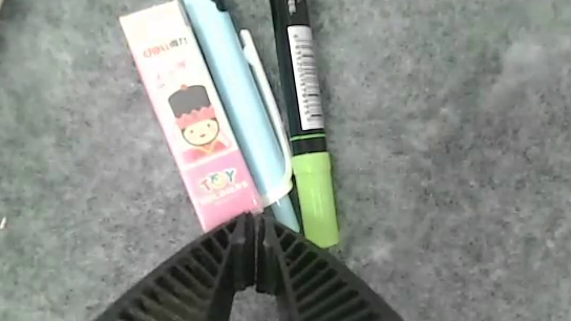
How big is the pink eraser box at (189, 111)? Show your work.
Physical size ≈ 5.8 cm
Endpoints: (148, 8), (232, 217)
Apparent size = √((232 − 148)² + (217 − 8)²) = 225 px
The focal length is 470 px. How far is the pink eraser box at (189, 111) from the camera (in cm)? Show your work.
Depth = focal length × physical size / apparent size = 470 × 5.8 / 225 = 12.1 cm
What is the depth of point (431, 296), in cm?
13.9
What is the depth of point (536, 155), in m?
0.146
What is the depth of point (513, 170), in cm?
14.5
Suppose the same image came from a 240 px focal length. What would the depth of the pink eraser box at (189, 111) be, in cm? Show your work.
Depth = focal length × physical size / apparent size = 240 × 5.8 / 225 = 6.2 cm
